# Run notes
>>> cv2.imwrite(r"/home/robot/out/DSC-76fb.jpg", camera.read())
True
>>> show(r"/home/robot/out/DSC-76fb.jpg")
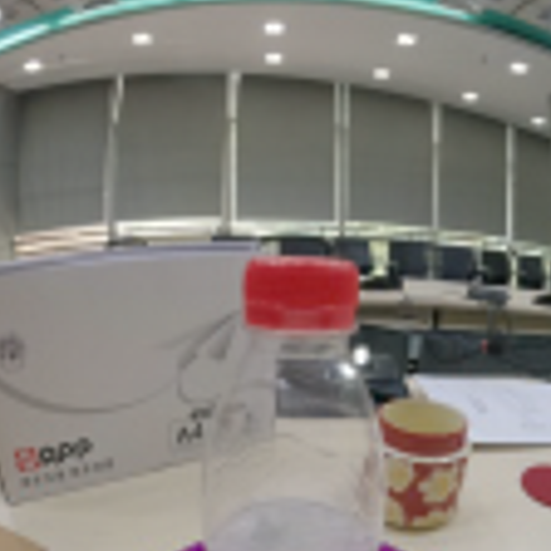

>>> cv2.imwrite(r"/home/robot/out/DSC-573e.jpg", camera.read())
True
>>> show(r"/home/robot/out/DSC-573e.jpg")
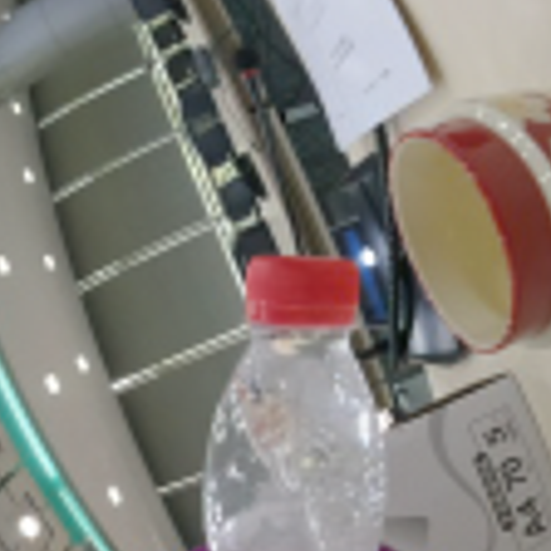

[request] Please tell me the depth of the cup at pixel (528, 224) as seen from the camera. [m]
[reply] 0.1 metres.
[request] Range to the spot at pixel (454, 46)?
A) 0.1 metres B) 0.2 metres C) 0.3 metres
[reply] B
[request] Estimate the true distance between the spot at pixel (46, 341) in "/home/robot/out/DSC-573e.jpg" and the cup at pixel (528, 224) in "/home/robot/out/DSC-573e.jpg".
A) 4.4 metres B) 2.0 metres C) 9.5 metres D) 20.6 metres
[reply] A
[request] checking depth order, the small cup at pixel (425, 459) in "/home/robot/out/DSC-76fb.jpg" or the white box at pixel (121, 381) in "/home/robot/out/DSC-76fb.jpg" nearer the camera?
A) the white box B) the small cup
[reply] B
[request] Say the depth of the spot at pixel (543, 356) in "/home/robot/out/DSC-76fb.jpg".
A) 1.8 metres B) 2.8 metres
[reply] A
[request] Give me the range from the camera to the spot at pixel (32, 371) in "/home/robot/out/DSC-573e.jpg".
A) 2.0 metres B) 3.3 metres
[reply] B
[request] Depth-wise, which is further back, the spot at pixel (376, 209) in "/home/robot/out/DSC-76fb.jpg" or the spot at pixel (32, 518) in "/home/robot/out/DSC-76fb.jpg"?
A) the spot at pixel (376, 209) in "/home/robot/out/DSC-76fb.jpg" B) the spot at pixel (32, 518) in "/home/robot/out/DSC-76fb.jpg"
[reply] A
